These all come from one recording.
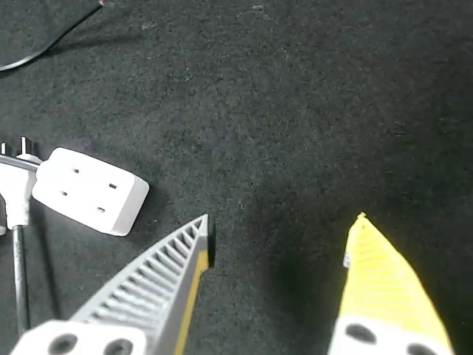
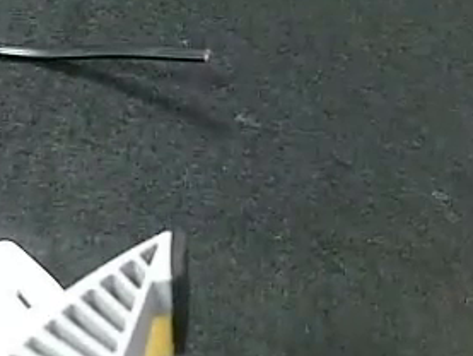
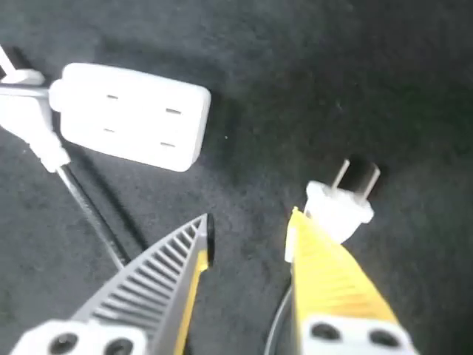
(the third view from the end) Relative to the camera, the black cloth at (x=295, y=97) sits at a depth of 16.4 cm.
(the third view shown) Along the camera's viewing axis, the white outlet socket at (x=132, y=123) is 11.8 cm out.
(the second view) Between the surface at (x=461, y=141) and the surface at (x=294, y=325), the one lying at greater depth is the surface at (x=461, y=141).
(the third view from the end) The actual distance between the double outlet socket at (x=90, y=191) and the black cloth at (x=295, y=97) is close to 10.7 cm.
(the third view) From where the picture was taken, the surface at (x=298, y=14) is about 11.8 cm away.
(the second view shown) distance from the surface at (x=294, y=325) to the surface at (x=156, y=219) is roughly 5.0 cm
